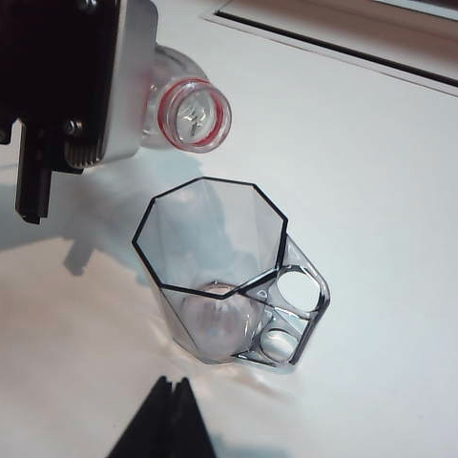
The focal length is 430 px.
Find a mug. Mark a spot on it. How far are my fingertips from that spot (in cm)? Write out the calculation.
Where the fingertips would meet: at (175, 396), depth ≈ 9.6 cm
Mug: at (214, 245), depth ≈ 28.3 cm
Forward = object depth − fingertip depth = 28.3 − 9.6 = 18.7 cm
Right of the fingertips ≈ 0.8 cm
Down from the fingertips ≈ -2.5 cm
Total distance = √(forward² + right² + down²) = √(18.7² + 0.8² + (-2.5)²) = 18.9 cm
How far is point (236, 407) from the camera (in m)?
0.266
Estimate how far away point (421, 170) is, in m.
0.400
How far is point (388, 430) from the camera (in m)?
0.258
